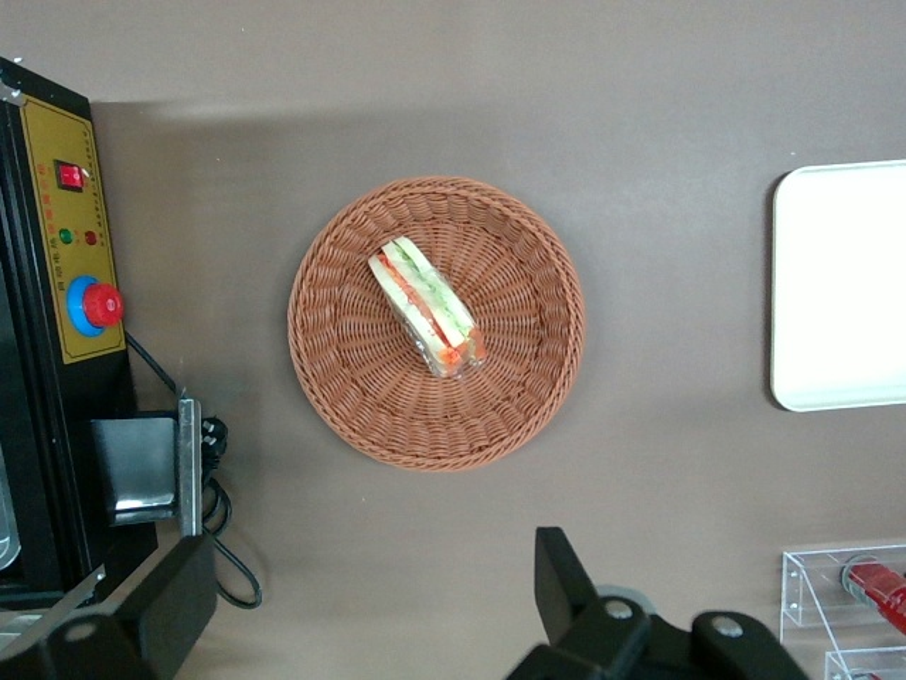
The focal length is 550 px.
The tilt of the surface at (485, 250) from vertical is 88°.
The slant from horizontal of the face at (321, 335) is 54°.
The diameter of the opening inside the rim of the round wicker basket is 27.5 centimeters.
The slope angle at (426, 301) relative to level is 44°.
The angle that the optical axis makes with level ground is 83°.
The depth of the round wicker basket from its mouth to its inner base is 4.4 centimeters.
